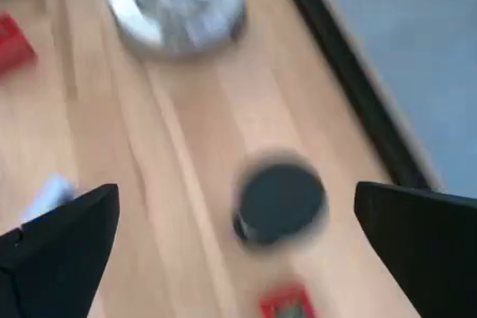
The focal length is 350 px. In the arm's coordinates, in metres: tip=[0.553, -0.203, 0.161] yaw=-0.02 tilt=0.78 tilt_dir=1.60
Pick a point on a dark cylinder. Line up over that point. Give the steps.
Dark cylinder: at (279, 203)
Spot straight below the gripper: (234, 254)
Error right in the picture ≈ 0.022 m
Error up in the picture ≈ 0.014 m
Picture right, in the arm's axes = (cos(yaw), sin(yaw)) = (cos(-0.02), sin(-0.02)) = (1.000, -0.020)
Picture up, in the arm's axes = (-sin(yaw), cos(yaw)) = (0.020, 1.000)
Move = error right × picture right + error up × picture up = 0.022 × (1.000, -0.020) + 0.014 × (0.020, 1.000) = (0.022, 0.014) m
New position = tip + move = (0.553, -0.203) + (0.022, 0.014) = (0.575, -0.189) m
Distance to move = √(0.022² + 0.014²) = 0.026 m
Lined up already (within 0.02 m)? 0.026 ≥ 0.02, so no
